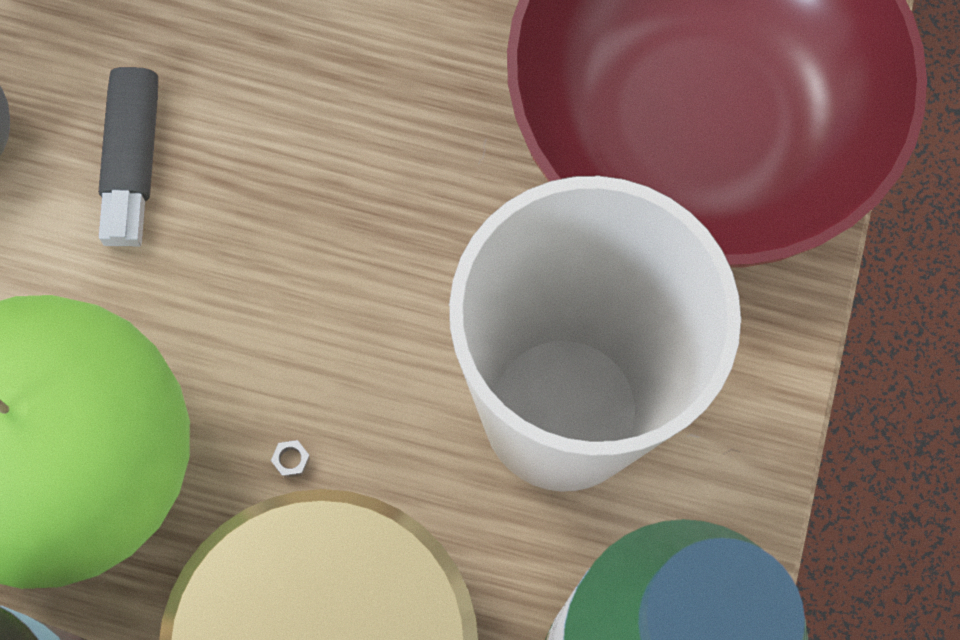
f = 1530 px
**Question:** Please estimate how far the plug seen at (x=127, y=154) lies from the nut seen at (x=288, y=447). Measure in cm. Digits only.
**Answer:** 10.3

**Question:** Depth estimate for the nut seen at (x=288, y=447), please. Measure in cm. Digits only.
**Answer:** 44.9

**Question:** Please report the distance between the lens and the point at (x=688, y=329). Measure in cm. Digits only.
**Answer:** 39.3

